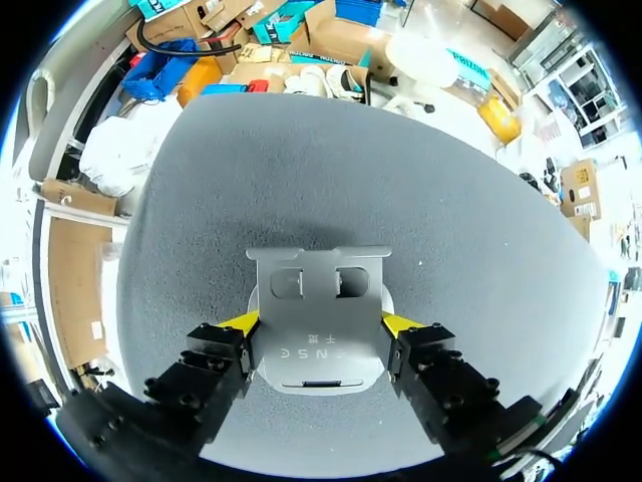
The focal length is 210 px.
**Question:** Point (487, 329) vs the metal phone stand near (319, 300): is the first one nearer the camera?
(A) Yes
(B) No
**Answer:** (B)

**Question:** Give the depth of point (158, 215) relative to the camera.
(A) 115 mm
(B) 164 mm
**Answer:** (A)

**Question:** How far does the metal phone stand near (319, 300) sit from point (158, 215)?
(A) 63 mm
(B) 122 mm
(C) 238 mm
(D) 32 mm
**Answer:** (B)

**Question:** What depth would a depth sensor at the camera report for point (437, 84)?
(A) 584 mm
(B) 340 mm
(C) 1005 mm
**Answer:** (A)

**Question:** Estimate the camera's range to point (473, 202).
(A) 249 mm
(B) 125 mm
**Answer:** (B)

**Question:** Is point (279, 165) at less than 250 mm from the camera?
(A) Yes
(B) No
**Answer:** (A)

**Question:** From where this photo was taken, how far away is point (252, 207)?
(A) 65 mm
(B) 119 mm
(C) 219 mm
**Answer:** (B)

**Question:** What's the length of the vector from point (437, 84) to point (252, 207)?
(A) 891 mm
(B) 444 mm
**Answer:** (A)

